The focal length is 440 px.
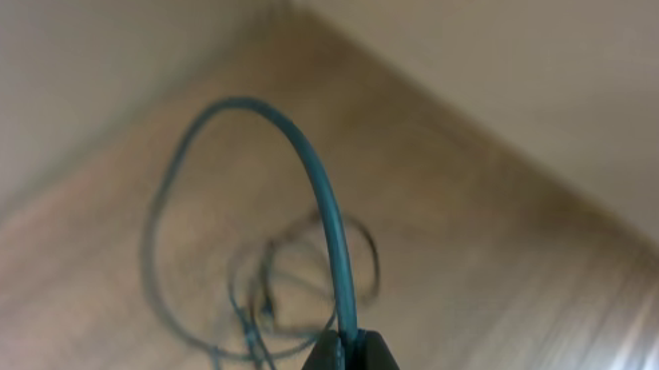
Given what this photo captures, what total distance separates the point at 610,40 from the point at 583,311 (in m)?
0.28

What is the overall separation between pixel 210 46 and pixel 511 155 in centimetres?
44.0

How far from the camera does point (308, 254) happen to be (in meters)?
0.49

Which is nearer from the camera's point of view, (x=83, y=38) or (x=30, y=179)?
(x=83, y=38)

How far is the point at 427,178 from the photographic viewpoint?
532 millimetres

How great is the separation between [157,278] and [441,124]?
39.4 centimetres

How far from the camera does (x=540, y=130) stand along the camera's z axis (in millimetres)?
499

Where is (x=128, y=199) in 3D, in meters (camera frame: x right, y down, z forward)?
(-0.241, 0.018, 0.537)

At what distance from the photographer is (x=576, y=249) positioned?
482 millimetres

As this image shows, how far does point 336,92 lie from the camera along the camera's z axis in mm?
599

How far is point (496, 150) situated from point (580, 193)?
0.11m

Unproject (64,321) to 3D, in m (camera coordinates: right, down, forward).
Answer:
(-0.282, 0.146, 0.473)

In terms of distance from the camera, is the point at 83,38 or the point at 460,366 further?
the point at 83,38

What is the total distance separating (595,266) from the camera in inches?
18.55

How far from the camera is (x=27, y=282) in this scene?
49.4 cm

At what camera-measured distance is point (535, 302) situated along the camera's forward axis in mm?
457

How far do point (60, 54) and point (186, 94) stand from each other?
0.520 ft

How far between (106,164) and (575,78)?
55.1cm

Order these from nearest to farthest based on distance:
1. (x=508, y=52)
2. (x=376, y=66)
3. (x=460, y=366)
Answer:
(x=460, y=366) < (x=508, y=52) < (x=376, y=66)

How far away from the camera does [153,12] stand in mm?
530

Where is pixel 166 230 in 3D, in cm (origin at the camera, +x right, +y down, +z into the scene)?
(-18.9, 5.3, 51.6)

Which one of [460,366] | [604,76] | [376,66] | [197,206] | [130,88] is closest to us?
[604,76]

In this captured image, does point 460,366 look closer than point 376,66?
Yes
